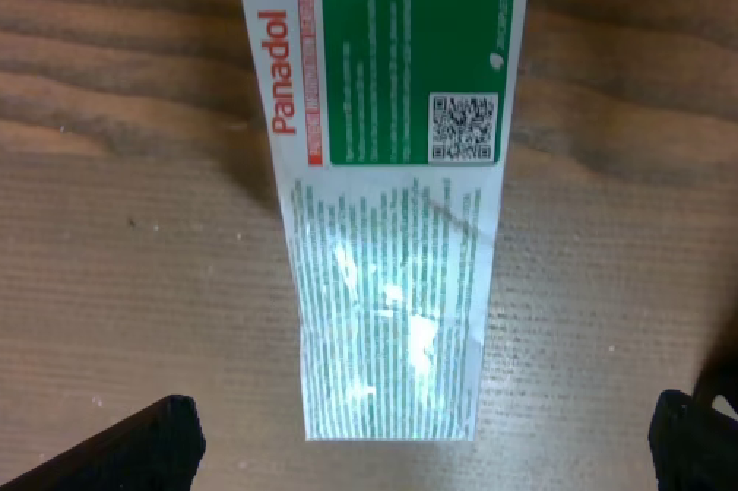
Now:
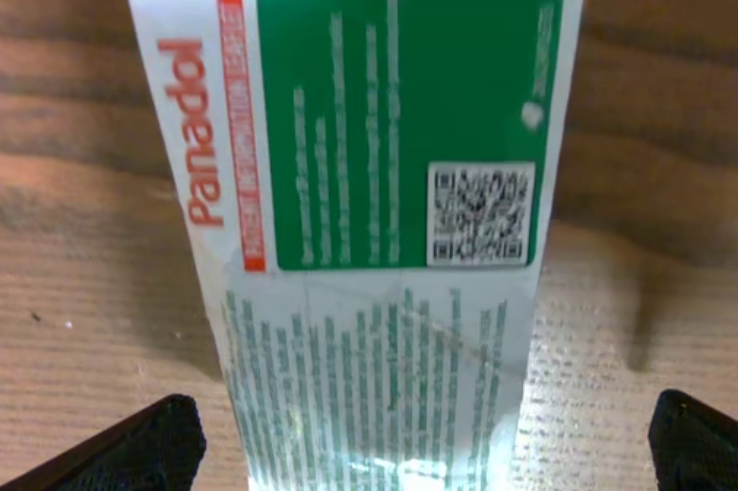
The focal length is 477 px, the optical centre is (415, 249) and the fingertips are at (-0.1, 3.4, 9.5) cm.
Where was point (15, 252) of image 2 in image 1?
[119, 171]
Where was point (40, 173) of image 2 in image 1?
[140, 110]
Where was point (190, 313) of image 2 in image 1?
[247, 218]
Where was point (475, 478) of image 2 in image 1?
[460, 322]
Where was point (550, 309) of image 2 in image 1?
[520, 216]
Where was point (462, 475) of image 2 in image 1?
[451, 319]
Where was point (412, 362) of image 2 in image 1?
[417, 230]
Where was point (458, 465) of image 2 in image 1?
[448, 310]
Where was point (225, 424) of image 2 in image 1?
[271, 308]
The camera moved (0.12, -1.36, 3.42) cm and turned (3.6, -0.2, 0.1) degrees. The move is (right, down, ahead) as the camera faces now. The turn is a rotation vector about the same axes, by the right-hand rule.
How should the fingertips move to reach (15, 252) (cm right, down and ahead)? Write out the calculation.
Match in image 1: (119, 171)
Lens distortion: small
With the camera's turn undone = (119, 171) rotated by (-3.6, 0.2, -0.1) degrees = (124, 202)
Disparity in x = 124 - 15 = 109 px
Pixels from centre = 124 - 415 = -291 px
Depth = (focal length × move right - pixels from centre × move ahead) / disparity = (477 × 0.12 - (-291) × 3.42) / 109 = (57.24 - (-995.22)) / 109 = 1052.46 / 109 = 9.7 cm
Right of the camera = (x - centre x) × depth / focal length = (15 - 415) × 9.7 / 477 = -8.1 cm
Down from the camera = (y - centre y) × depth / focal length = (252 - 249) × 9.7 / 477 = 0.1 cm
From the fingertips = (right, down, depth) - fingertips = (-8.1, 0.1, 9.7) - (-0.1, 3.4, 9.5) = (-8.0, -3.3, 0.2) cm
Between the fingers? no
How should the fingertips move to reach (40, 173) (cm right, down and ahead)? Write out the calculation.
Match in image 1: (140, 110)
Lens distortion: small
With the camera's turn undone = (140, 110) rotated by (-3.6, 0.2, -0.1) degrees = (146, 143)
Disparity in x = 146 - 40 = 106 px
Pixels from centre = 146 - 415 = -269 px
Depth = (focal length × move right - pixels from centre × move ahead) / disparity = (477 × 0.12 - (-269) × 3.42) / 106 = (57.24 - (-919.98)) / 106 = 977.22 / 106 = 9.2 cm
Right of the camera ≈ -7.4 cm
Down from the camera ≈ -1.5 cm
From the fingertips = (right, down, depth) - fingertips = (-7.4, -1.5, 9.2) - (-0.1, 3.4, 9.5) = (-7.3, -4.9, -0.3) cm
Between the fingers? no
